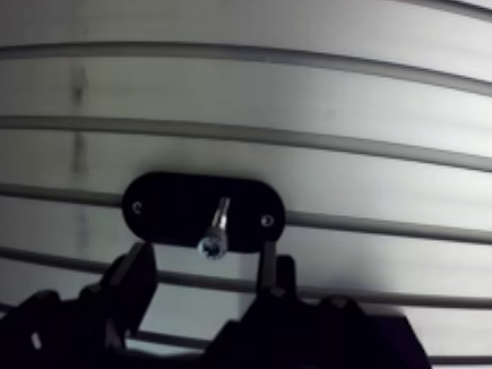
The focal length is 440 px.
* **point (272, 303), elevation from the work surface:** 5.9 inches
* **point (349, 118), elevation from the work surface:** 0.0 inches
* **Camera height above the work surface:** 10.4 inches
